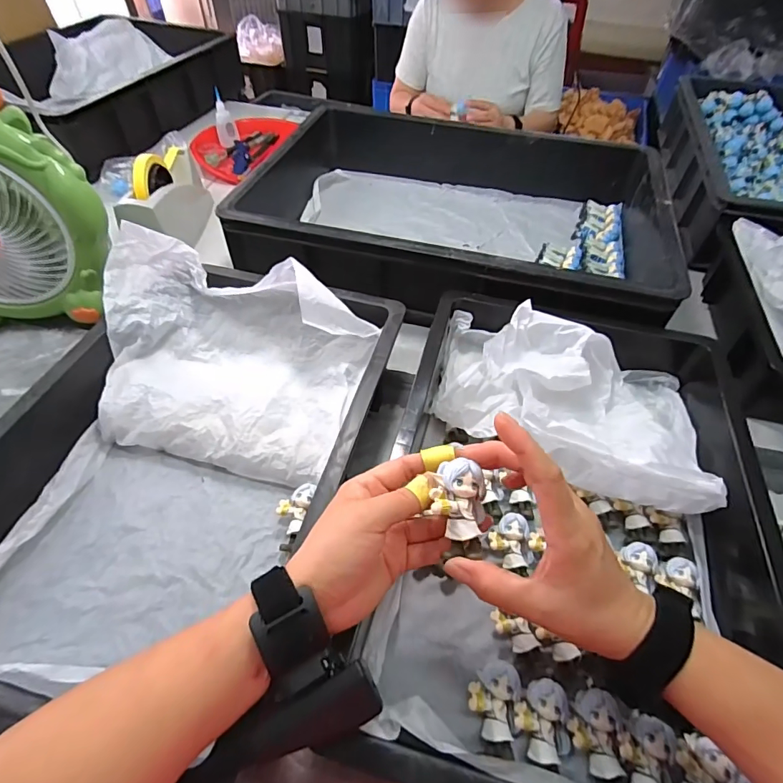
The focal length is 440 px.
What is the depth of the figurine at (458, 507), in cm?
29.2
